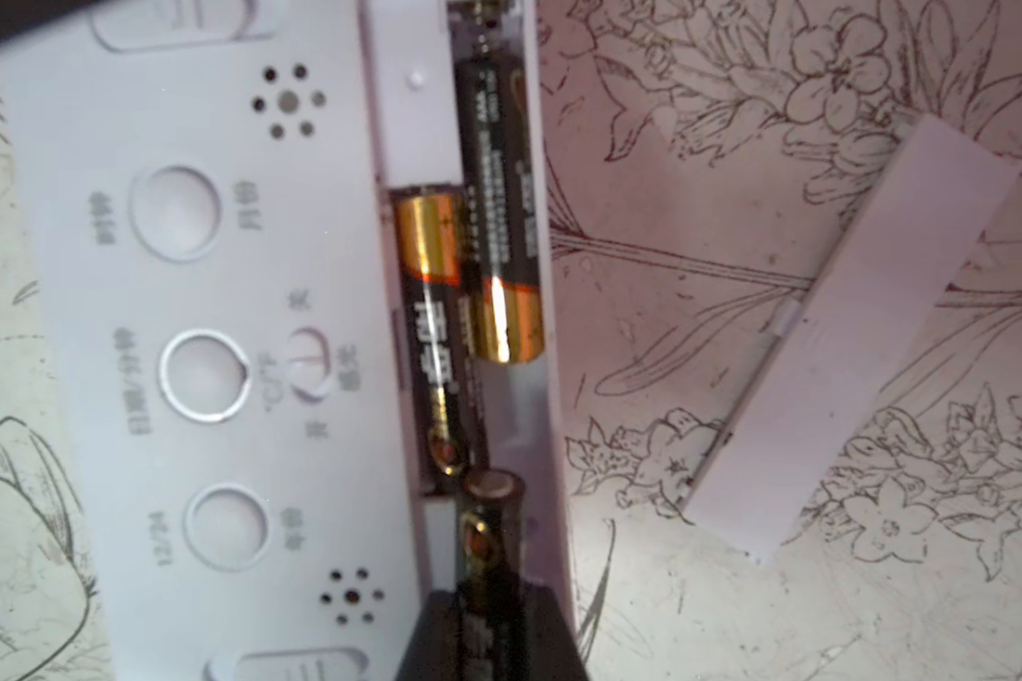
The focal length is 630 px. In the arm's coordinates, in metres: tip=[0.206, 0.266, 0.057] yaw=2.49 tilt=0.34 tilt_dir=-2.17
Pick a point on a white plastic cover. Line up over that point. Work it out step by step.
White plastic cover: at (858, 344)
Spot straight below the gripper: (491, 628)
Offset right in the picture ~ 0.078 m
Offset up in the picture ~ 0.031 m
Picture right, in the arm's axes = (cos(yaw), sin(yaw)) = (cos(2.49), sin(2.49)) = (-0.795, 0.606)
Picture up, in the arm's axes = (-sin(yaw), cos(yaw)) = (-0.606, -0.795)
Move = offset right * picture right + offset up * picture up = 0.078 * (-0.795, 0.606) + 0.031 * (-0.606, -0.795) = (-0.081, 0.023) m
New position = tip + move = (0.206, 0.266) + (-0.081, 0.023) = (0.125, 0.289) m
Length of the move = sqrt((-0.081)**2 + 0.023**2) = 0.084 m
Lined up to begin with (within 0.02 m)? 0.084 >= 0.02, so no
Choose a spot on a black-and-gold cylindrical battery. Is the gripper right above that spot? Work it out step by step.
Black-and-gold cylindrical battery: at (486, 595)
Spot straight below the gripper: (491, 628)
Offset right in the picture ~ -0.001 m
Offset up in the picture ~ 0.009 m
Picture right, in the arm's axes = (cos(yaw), sin(yaw)) = (cos(2.49), sin(2.49)) = (-0.795, 0.606)
Picture up, in the arm's axes = (-sin(yaw), cos(yaw)) = (-0.606, -0.795)
Move = offset right * picture right + offset up * picture up = -0.001 * (-0.795, 0.606) + 0.009 * (-0.606, -0.795) = (-0.005, -0.008) m
New position = tip + move = (0.206, 0.266) + (-0.005, -0.008) = (0.201, 0.258) m
Length of the move = sqrt((-0.005)**2 + (-0.008)**2) = 0.009 m
Lined up (within 0.02 m)? 0.009 < 0.02, so yes
